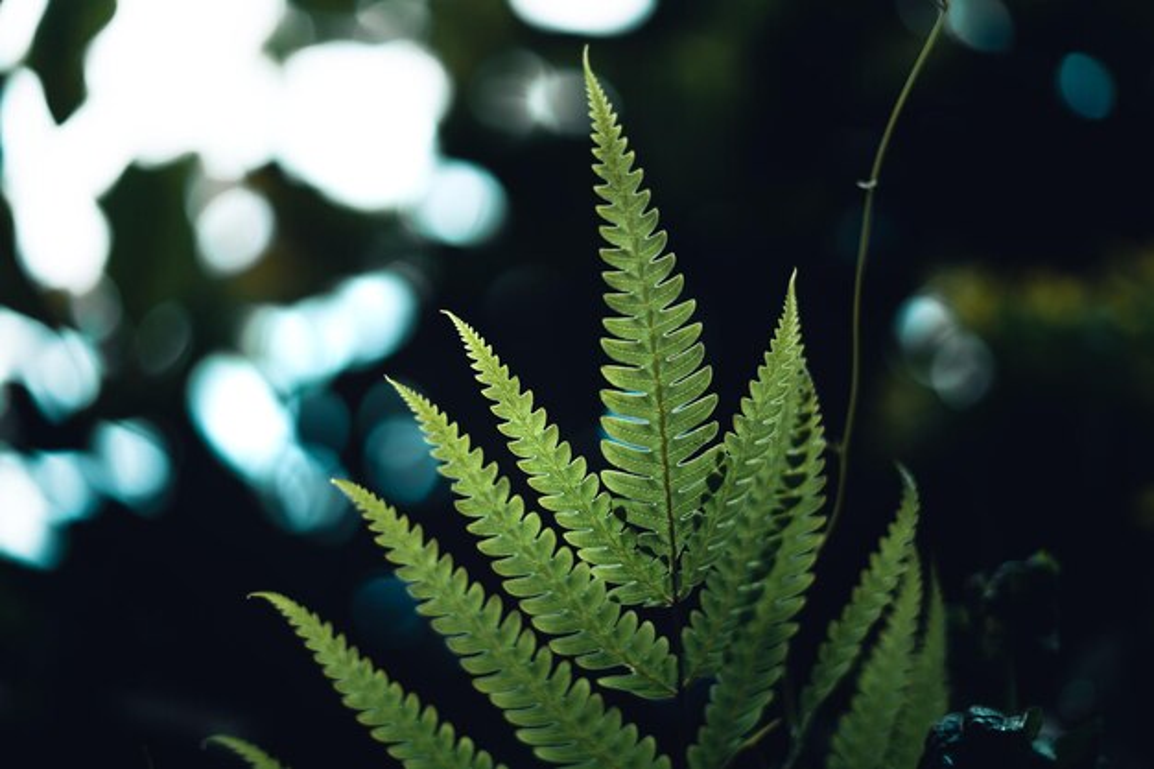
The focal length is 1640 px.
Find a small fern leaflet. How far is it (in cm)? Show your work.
Position in the image: (647, 358)
Opposite edges: (585, 59), (677, 598)
Size in the image = sqrt((677 - 585)^2 + (598 - 59)^2) = 547 px
True size: about 12.5 cm
Depth = focal length * true size / size in the image = 1640 * 12.5 / 547 = 37.5 cm
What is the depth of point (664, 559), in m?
0.394
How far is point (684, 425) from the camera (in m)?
0.379
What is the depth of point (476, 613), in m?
0.386
